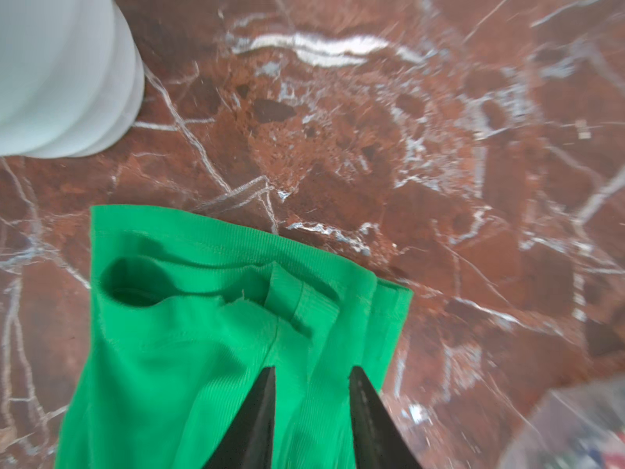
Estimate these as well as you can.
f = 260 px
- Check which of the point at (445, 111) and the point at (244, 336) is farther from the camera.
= point at (445, 111)
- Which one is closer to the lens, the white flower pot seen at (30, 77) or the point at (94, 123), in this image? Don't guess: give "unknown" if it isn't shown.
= white flower pot seen at (30, 77)
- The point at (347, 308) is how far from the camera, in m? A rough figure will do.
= 0.15
